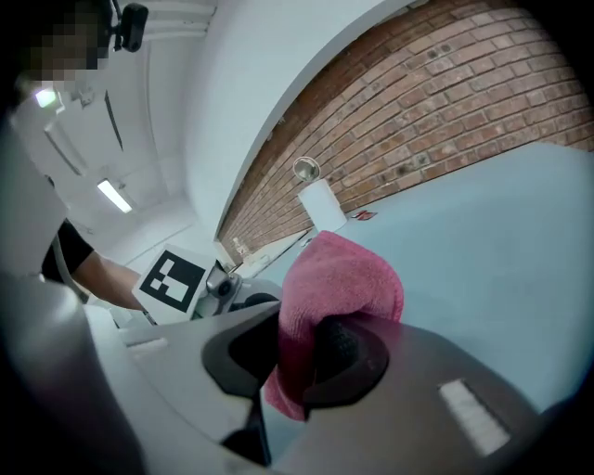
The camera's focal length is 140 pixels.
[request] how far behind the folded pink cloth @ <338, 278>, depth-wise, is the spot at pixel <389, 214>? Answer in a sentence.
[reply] The camera's distance to the spot at pixel <389, 214> is greater than its distance to the folded pink cloth @ <338, 278> by 0.318 metres.
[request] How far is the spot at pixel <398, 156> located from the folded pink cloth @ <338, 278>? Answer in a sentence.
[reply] Going straight from the spot at pixel <398, 156> to the folded pink cloth @ <338, 278> covers 0.643 metres.
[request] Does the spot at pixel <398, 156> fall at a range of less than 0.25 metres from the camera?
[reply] No
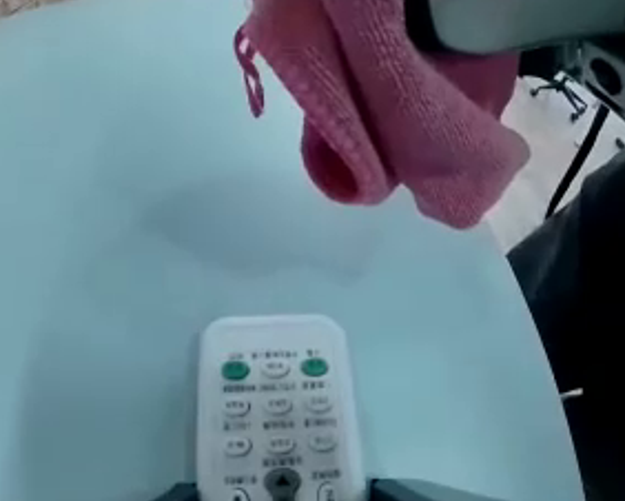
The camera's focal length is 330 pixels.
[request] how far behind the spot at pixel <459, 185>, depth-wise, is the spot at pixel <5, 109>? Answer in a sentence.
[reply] The camera's distance to the spot at pixel <5, 109> is greater than its distance to the spot at pixel <459, 185> by 0.111 metres.
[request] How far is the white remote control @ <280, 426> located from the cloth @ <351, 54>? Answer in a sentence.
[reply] Going straight from the white remote control @ <280, 426> to the cloth @ <351, 54> covers 0.097 metres.
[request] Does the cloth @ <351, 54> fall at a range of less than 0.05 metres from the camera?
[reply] No
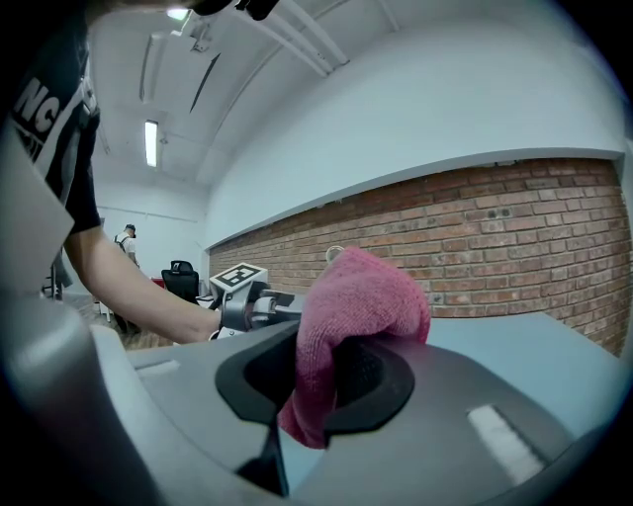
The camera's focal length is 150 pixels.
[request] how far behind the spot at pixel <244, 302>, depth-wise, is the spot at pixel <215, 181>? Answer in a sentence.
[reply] The camera's distance to the spot at pixel <215, 181> is greater than its distance to the spot at pixel <244, 302> by 3.065 metres.
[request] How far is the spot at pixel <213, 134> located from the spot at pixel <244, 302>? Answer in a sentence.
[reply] Going straight from the spot at pixel <213, 134> to the spot at pixel <244, 302> covers 3.199 metres.
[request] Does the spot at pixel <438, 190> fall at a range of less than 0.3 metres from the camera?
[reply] No
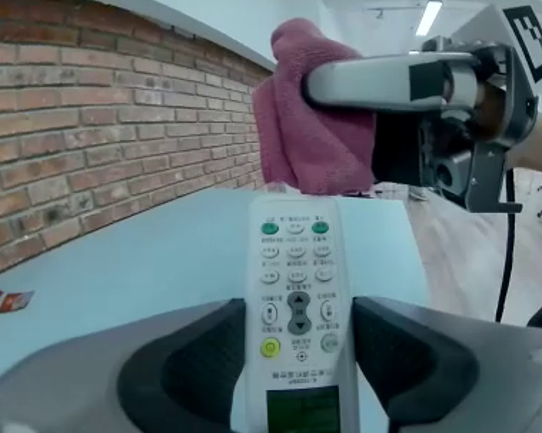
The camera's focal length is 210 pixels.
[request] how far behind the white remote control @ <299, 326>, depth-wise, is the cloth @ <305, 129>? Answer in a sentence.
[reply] The camera's distance to the cloth @ <305, 129> is greater than its distance to the white remote control @ <299, 326> by 0.021 metres.
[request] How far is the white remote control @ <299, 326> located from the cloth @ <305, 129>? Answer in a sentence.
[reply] Going straight from the white remote control @ <299, 326> to the cloth @ <305, 129> covers 0.097 metres.
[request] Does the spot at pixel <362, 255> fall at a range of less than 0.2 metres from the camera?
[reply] No
